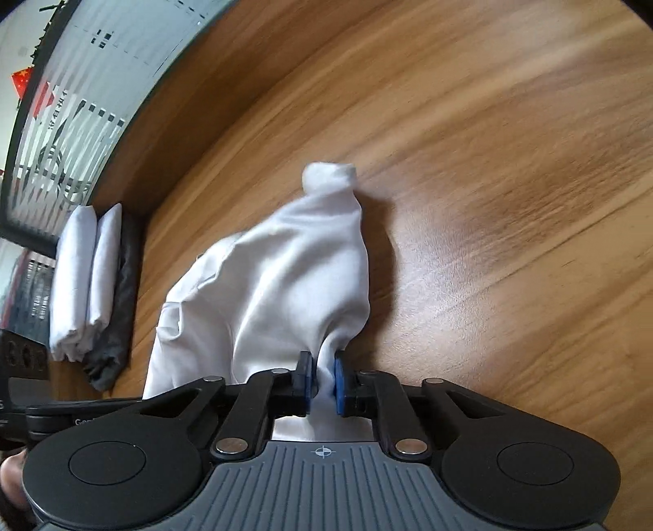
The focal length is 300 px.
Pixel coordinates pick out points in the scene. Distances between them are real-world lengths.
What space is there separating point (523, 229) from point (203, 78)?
443mm

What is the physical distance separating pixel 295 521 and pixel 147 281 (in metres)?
0.484

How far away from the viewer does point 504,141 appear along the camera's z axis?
147 mm

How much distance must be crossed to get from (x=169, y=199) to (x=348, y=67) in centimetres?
37.7

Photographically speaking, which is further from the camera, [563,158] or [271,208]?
[271,208]

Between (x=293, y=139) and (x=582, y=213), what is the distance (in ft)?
0.851

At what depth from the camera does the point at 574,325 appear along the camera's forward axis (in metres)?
0.104

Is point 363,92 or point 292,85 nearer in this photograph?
point 363,92

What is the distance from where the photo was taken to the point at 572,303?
10.7 centimetres

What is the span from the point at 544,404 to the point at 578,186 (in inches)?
4.38

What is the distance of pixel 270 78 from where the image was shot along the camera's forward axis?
36.9 centimetres

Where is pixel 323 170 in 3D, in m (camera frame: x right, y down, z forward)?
(-0.003, -0.068, 0.172)

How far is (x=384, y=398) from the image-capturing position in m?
0.080

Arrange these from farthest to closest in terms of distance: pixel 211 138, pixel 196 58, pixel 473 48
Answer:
1. pixel 211 138
2. pixel 196 58
3. pixel 473 48

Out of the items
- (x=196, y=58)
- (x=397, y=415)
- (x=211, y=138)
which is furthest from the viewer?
(x=211, y=138)

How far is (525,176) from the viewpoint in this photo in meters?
0.135

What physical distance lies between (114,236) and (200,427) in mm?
563

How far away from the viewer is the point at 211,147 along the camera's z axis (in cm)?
42.2

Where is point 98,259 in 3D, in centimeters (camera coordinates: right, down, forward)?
(-41.0, -4.5, 43.0)

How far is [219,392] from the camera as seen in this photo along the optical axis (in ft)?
0.261

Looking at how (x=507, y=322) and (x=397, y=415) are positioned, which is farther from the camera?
(x=507, y=322)

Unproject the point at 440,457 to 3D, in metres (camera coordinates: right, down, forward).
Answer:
(0.024, 0.037, 0.055)

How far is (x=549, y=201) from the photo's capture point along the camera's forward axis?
0.123 m
